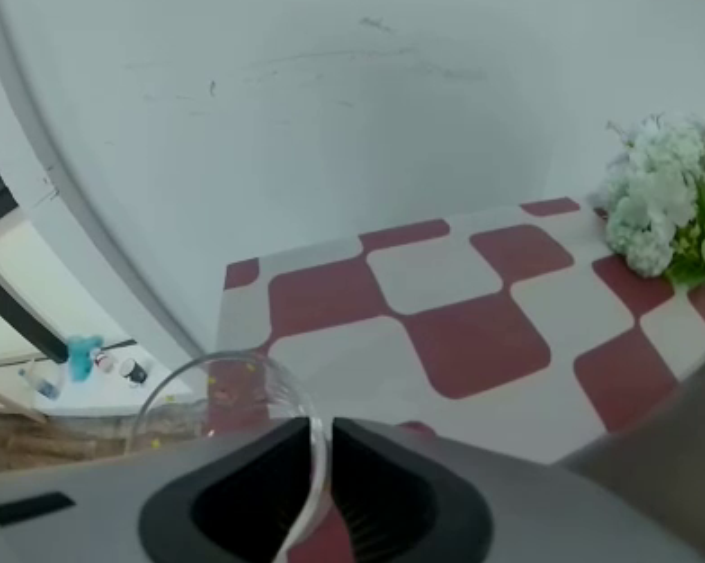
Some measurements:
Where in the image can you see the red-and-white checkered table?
[464, 340]

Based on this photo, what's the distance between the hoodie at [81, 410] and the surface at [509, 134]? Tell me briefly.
I can't see the hoodie here.

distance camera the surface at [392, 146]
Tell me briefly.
About 41.2 centimeters.

